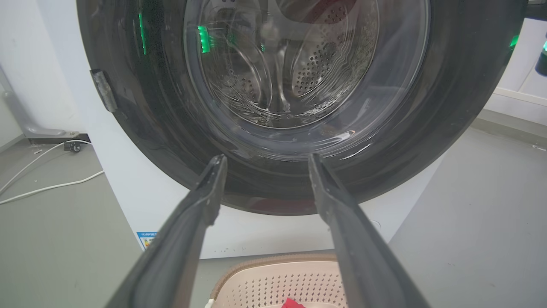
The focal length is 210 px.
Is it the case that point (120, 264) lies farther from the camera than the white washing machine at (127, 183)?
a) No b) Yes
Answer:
b) Yes
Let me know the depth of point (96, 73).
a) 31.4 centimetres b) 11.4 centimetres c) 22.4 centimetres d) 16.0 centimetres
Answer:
c) 22.4 centimetres
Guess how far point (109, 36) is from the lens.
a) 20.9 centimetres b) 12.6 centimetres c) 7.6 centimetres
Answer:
a) 20.9 centimetres
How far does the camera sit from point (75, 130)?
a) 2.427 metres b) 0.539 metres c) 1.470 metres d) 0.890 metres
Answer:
d) 0.890 metres
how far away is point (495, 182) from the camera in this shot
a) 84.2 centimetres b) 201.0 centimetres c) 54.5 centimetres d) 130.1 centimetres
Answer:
a) 84.2 centimetres
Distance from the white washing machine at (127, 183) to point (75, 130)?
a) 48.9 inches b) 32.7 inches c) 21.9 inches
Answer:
b) 32.7 inches
